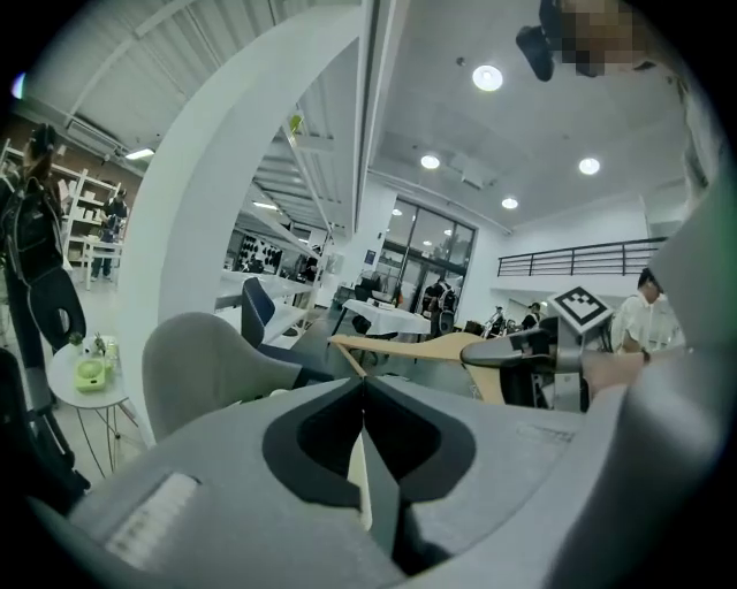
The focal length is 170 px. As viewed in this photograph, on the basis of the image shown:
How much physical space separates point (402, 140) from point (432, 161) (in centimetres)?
107.9

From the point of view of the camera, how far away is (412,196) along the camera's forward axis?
5.55 metres

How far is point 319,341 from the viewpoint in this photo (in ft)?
8.20

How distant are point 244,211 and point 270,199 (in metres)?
1.31

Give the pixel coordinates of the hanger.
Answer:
(403,344)

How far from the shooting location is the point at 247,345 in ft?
1.36

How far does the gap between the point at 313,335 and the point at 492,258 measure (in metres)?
7.01

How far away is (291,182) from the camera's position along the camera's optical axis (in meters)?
1.16

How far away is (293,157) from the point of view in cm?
78.1

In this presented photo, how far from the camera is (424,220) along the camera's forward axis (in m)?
5.92

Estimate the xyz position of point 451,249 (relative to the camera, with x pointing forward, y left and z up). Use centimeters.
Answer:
(608.4, -328.1, 162.3)

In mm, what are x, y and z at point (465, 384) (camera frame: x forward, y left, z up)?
(2212, -1507, -1401)

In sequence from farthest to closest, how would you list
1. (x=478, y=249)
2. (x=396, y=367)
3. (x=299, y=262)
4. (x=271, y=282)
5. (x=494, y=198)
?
(x=478, y=249) > (x=494, y=198) > (x=299, y=262) > (x=396, y=367) > (x=271, y=282)

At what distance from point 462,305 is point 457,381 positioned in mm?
4274

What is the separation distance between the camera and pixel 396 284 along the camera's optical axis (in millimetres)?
5927

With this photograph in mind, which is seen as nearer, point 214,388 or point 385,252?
point 214,388

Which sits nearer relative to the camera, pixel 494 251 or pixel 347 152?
pixel 347 152

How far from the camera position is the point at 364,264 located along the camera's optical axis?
555.8 centimetres
